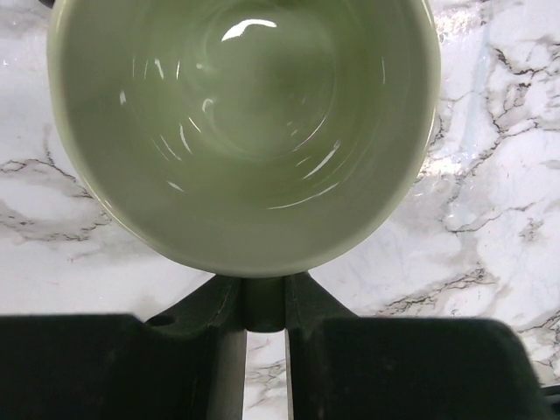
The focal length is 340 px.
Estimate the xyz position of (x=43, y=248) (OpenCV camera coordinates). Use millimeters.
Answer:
(-123, 17, 175)

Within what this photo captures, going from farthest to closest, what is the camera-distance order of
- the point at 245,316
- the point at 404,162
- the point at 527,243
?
1. the point at 527,243
2. the point at 245,316
3. the point at 404,162

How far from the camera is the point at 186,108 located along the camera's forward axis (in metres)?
0.129

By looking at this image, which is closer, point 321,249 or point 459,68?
point 321,249

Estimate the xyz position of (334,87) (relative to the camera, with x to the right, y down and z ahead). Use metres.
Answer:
(0.020, -0.048, 0.131)

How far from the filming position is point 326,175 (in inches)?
4.61

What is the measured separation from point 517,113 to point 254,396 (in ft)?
0.772

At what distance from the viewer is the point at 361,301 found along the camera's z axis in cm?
21.4

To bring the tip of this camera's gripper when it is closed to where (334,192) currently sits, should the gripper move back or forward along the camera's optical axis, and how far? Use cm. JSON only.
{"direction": "back", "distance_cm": 4.1}

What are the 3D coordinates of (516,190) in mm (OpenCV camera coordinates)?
(138, -14, 200)

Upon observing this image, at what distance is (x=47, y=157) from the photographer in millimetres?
160

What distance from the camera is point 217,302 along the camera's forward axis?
3.48 inches

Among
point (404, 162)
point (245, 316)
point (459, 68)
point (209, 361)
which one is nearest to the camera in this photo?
point (209, 361)

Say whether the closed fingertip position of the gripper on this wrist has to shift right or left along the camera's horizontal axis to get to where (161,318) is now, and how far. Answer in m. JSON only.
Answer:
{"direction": "left", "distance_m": 0.021}

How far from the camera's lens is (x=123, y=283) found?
18.8 centimetres

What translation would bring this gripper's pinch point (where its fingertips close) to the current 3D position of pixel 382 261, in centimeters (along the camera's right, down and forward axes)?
(6.7, 0.9, 5.6)

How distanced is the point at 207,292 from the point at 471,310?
204 millimetres

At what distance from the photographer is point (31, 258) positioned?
176 millimetres

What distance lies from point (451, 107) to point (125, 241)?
0.185 meters

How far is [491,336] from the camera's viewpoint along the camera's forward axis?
0.108 feet

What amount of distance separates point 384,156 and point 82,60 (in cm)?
8.0

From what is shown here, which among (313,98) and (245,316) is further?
(313,98)

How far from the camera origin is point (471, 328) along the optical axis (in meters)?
0.034

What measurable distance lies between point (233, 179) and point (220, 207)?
0.019 metres

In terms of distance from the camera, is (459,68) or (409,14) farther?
(459,68)

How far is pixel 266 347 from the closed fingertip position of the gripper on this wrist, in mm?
95

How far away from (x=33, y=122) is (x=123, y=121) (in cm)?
8.9
